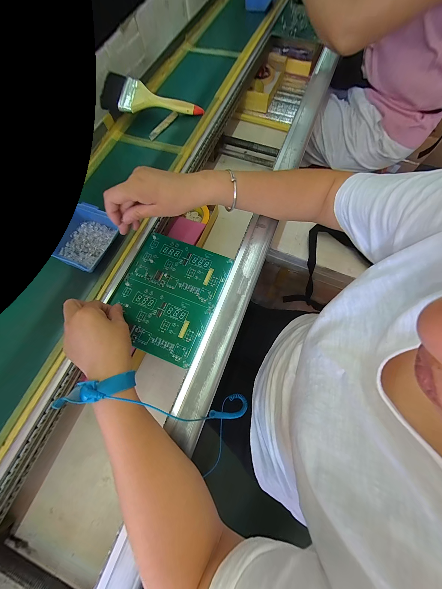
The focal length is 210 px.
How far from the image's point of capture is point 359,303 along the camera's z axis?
28.0 cm

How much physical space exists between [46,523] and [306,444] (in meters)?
0.455

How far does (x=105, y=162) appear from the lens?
521 millimetres

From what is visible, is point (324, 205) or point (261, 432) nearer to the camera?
point (324, 205)

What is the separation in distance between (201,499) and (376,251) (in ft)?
1.267

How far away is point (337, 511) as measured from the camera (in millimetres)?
172

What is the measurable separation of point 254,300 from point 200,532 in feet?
3.072

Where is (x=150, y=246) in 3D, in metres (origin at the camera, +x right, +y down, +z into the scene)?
(-0.134, -0.092, 0.400)

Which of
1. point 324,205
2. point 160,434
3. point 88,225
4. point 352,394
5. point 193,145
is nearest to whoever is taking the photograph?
point 352,394

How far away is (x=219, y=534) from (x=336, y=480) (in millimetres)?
153

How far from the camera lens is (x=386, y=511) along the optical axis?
151 mm

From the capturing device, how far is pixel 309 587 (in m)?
0.155

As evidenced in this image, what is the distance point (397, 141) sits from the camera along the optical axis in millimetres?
725

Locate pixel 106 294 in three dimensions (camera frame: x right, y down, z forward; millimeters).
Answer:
(-199, 0, 364)

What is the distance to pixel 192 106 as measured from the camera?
0.513m

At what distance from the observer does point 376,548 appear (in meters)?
0.140

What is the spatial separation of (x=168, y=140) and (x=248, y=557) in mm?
697

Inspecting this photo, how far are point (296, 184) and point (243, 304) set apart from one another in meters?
0.209

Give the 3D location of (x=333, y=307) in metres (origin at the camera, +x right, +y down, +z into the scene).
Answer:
(0.166, 0.019, 0.309)

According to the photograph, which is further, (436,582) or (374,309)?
(374,309)

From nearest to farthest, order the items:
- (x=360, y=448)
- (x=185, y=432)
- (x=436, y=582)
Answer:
(x=436, y=582)
(x=360, y=448)
(x=185, y=432)

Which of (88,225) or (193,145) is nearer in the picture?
(88,225)

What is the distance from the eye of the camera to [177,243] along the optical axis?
0.399 metres
